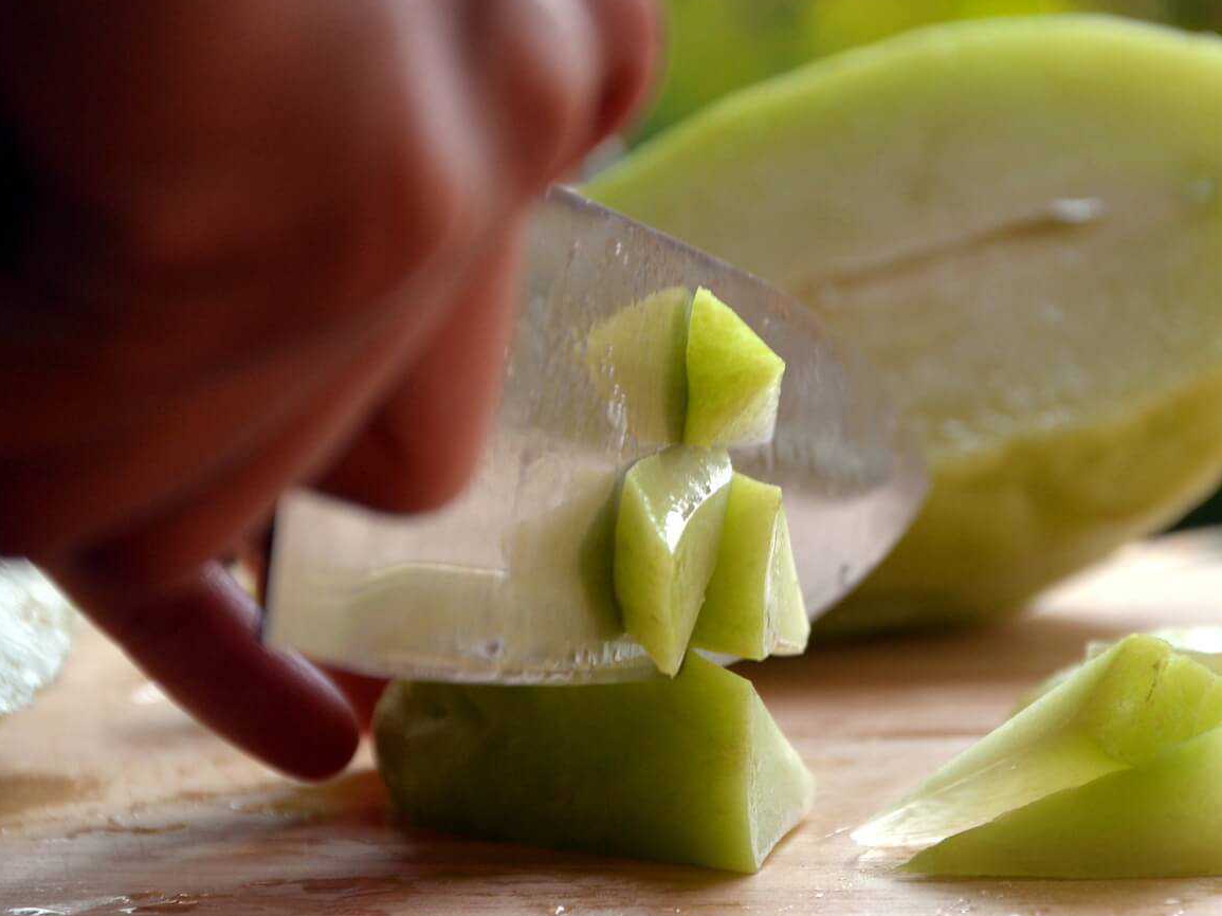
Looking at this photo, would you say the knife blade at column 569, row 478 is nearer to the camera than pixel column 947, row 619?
Yes
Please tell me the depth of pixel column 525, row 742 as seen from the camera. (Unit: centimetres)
Somewhere near 43.3 centimetres.
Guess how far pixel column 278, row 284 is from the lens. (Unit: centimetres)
29.9 centimetres.
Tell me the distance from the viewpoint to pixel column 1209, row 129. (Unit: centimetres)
Its depth is about 58.0 centimetres.
